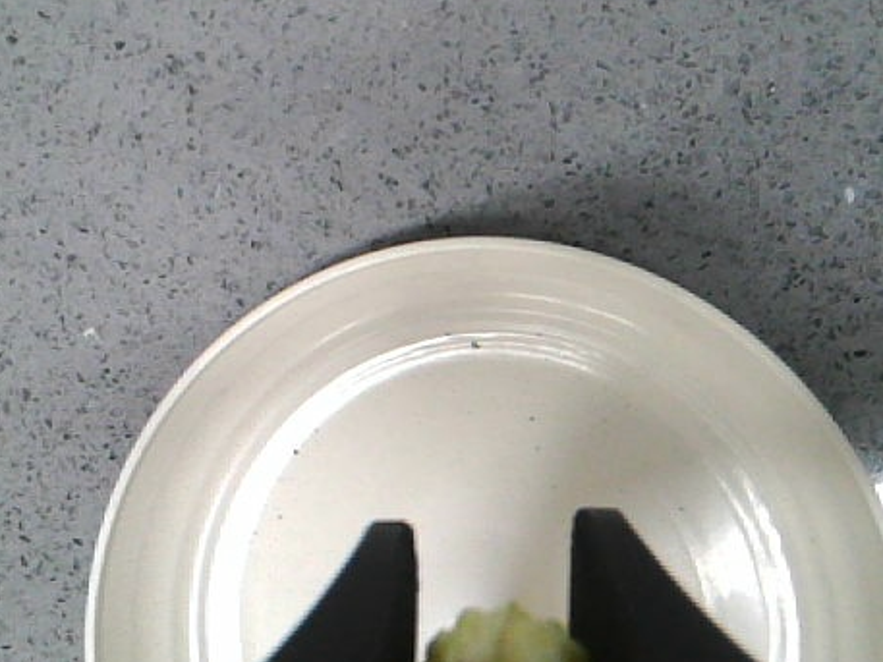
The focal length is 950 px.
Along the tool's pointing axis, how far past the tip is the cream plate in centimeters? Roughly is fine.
around 13 centimetres
